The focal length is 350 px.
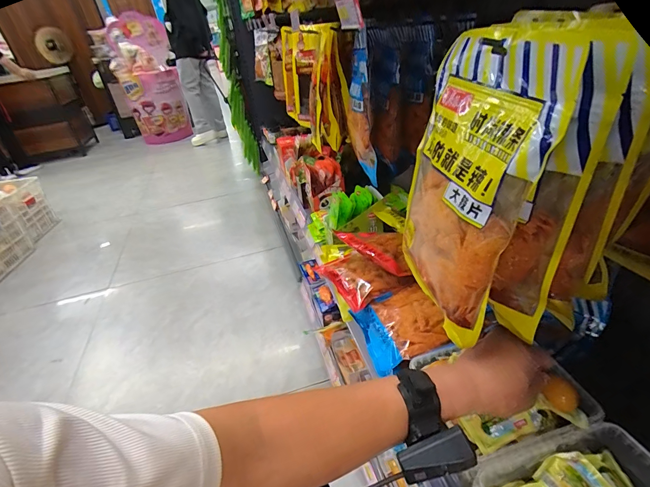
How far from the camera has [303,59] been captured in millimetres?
986

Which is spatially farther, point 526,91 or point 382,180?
point 382,180

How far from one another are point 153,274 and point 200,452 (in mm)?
1458

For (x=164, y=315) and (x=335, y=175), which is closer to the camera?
(x=335, y=175)

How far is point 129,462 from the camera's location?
231 mm

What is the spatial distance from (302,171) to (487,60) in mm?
913

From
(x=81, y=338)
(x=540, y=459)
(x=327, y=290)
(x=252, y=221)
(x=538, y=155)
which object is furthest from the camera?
(x=252, y=221)

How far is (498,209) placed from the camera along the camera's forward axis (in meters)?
0.310

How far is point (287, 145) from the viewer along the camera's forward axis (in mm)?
1422

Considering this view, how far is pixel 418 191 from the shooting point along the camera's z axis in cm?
45.7

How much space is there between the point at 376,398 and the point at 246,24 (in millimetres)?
1814

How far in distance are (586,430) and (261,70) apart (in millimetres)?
1729

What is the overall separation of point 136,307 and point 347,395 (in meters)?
1.301

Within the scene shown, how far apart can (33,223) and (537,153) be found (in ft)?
7.849

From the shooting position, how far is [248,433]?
0.311 meters

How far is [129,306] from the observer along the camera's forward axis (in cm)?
139.1

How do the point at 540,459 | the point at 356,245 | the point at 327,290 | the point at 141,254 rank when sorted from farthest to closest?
1. the point at 141,254
2. the point at 327,290
3. the point at 356,245
4. the point at 540,459

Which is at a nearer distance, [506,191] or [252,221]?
[506,191]

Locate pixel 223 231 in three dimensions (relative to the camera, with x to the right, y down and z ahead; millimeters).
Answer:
(-540, -62, 1848)

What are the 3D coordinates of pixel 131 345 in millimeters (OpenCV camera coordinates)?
(-674, 356, 1208)

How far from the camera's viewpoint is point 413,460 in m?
0.329

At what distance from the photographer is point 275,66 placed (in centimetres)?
153.5

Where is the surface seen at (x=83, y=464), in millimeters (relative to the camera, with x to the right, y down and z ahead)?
(-150, 136, 215)
